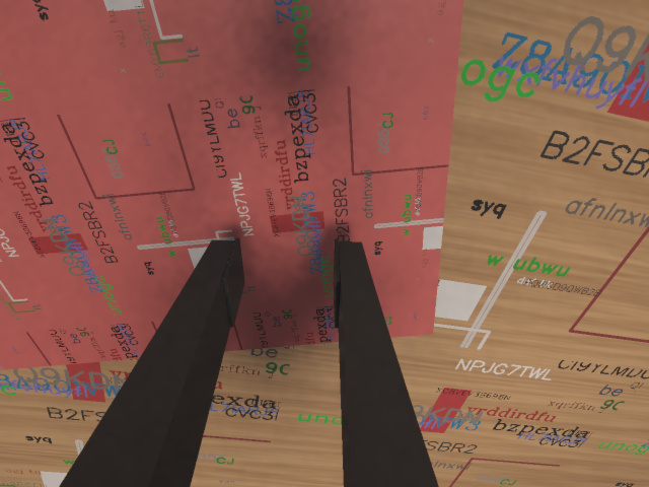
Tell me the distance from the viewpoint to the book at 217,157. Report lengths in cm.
11.8 cm.

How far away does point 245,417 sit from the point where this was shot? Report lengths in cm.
21.0 cm.

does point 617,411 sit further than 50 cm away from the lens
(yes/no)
No.

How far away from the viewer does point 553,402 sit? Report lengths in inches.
8.3 in.

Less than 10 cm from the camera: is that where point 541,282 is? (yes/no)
No.

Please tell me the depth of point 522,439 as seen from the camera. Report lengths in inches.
9.1 in.

